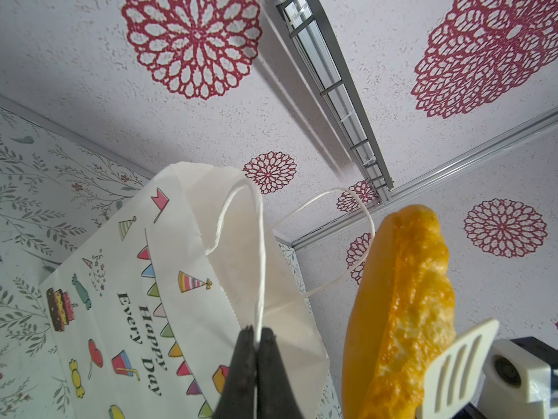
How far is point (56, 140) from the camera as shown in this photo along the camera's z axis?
0.360 m

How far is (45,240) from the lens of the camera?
0.291 m

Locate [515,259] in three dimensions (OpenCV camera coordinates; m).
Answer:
(0.677, 0.135, 0.753)

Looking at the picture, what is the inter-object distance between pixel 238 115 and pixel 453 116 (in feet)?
1.969

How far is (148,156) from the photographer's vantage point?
0.512 m

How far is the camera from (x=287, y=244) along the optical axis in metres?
1.035

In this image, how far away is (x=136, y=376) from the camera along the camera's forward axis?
0.184m

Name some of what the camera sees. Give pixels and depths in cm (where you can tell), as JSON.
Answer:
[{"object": "cord handle", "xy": [262, 254]}, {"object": "bag", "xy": [157, 271], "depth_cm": 16.5}, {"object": "loaf", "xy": [408, 308], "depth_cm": 13.3}]

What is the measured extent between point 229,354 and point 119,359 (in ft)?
0.412

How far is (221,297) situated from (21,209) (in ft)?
1.124

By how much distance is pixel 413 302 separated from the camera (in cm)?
13.2

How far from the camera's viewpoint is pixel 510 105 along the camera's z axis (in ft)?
2.385

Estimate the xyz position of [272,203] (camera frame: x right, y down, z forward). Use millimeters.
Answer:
(-30, -19, 809)

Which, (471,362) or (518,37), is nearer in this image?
(471,362)

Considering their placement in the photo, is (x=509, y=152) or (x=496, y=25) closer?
(x=496, y=25)

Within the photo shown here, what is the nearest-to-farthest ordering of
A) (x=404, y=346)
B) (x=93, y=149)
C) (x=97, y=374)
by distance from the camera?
1. (x=404, y=346)
2. (x=97, y=374)
3. (x=93, y=149)

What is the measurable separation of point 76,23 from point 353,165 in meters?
0.705

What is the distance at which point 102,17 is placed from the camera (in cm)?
30.6
